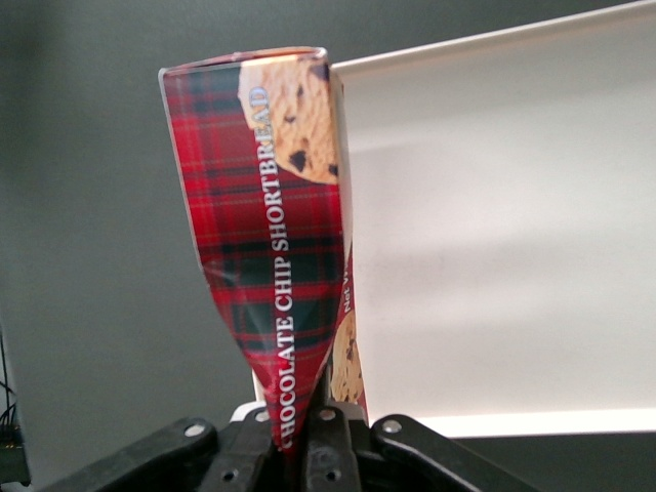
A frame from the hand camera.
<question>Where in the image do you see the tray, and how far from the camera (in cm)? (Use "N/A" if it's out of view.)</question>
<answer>(513, 236), 28.2 cm</answer>
